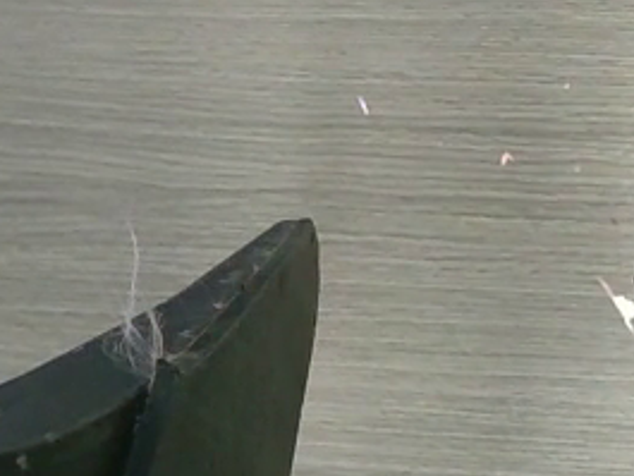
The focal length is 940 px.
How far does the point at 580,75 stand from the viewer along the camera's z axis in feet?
1.066

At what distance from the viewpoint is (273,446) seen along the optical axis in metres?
0.127

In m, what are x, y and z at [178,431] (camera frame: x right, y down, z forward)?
(-0.012, 0.017, 0.089)

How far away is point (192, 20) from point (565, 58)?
0.471ft

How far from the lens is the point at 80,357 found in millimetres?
99

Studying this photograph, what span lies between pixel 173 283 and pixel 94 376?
0.284 meters

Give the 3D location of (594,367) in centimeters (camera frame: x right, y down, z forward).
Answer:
(9.9, 4.7, 33.1)

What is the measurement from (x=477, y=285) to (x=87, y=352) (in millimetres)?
254

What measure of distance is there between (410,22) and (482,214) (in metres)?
0.076

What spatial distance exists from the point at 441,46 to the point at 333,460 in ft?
0.519

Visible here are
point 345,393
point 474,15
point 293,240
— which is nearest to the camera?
point 293,240

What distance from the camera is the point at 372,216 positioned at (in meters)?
0.351

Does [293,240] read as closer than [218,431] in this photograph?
No

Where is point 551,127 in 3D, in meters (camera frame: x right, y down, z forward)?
(0.084, -0.039, 0.329)

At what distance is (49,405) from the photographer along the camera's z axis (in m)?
0.085

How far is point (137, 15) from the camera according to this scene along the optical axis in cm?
37.3

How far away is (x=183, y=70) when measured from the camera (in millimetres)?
369

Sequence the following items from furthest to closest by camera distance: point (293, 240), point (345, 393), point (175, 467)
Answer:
point (345, 393) > point (293, 240) > point (175, 467)

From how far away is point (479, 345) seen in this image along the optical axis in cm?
34.3

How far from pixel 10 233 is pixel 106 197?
4.2 cm

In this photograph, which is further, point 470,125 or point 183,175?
point 183,175

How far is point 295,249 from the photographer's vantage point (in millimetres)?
138

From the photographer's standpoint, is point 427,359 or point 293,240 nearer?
point 293,240
